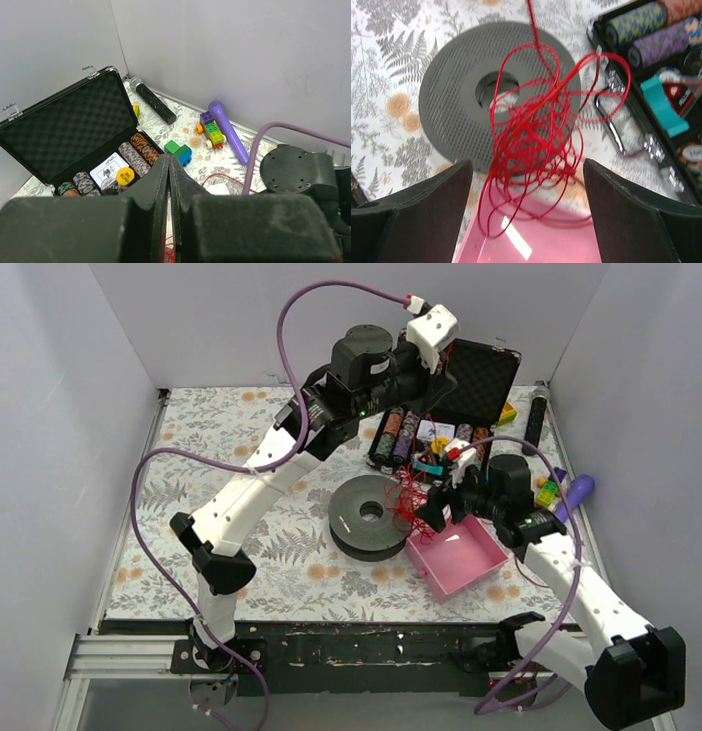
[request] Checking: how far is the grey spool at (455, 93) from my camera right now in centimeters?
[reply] 27.8 cm
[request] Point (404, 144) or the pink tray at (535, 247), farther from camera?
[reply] point (404, 144)
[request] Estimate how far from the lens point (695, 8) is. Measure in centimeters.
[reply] 30.3 cm
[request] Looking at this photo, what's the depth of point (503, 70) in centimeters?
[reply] 28.0 cm
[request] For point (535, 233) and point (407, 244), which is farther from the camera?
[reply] point (535, 233)
